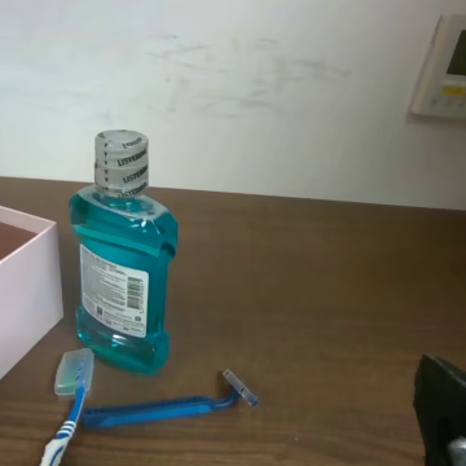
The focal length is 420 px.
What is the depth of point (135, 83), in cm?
55.7
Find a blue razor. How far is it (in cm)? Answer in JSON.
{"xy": [101, 418], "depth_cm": 26.9}
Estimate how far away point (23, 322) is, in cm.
31.1
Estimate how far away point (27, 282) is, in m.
0.302
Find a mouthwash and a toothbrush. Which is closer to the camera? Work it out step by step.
Mouthwash: at (124, 225), depth ≈ 25.3 cm
Toothbrush: at (75, 370), depth ≈ 30.1 cm
Compare the depths: 25.3 < 30.1
Answer: mouthwash
